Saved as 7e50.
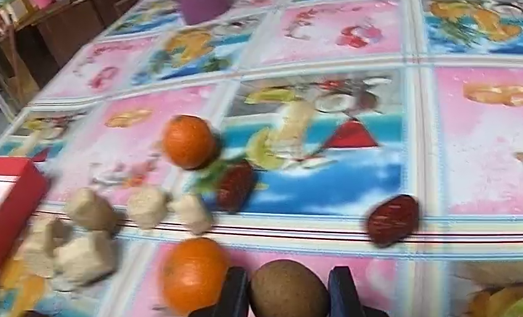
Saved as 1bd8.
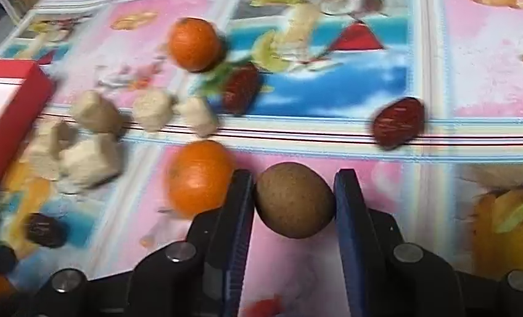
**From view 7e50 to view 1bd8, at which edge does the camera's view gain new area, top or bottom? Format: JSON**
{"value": "bottom"}

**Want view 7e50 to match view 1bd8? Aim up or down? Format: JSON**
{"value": "down"}

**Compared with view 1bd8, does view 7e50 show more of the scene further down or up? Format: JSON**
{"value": "up"}

